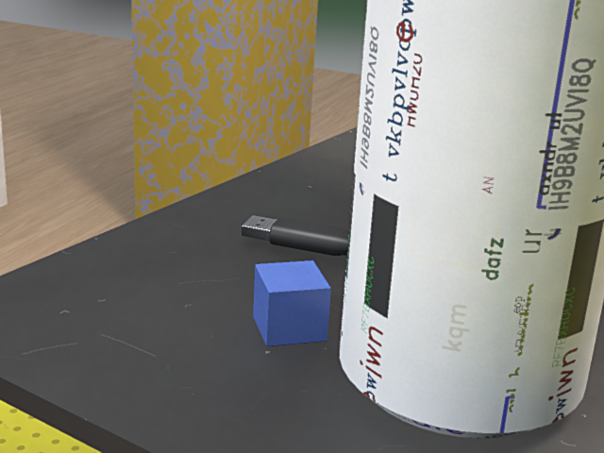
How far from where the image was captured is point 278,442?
24.8 cm

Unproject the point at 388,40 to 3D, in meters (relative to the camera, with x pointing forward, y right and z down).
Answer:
(0.226, 0.021, -0.045)

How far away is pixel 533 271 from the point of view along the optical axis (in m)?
0.23

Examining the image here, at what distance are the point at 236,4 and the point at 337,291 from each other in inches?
89.96

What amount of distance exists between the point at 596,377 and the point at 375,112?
11.7 centimetres

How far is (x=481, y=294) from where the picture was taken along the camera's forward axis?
0.23 metres

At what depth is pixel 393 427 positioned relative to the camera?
0.844ft

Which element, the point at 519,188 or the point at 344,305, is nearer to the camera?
the point at 519,188

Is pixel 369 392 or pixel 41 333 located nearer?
pixel 369 392

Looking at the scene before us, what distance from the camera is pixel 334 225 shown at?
390 millimetres

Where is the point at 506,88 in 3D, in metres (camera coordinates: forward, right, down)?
(0.211, 0.046, -0.031)

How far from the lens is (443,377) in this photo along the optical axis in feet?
0.80

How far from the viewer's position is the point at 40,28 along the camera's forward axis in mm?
5617

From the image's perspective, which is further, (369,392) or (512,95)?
(369,392)

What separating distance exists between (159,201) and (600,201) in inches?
103.90

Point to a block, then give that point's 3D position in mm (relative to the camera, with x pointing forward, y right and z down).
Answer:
(291, 303), at (290, -3, 24)

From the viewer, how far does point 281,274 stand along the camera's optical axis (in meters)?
0.30

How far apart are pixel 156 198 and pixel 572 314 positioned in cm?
263.4
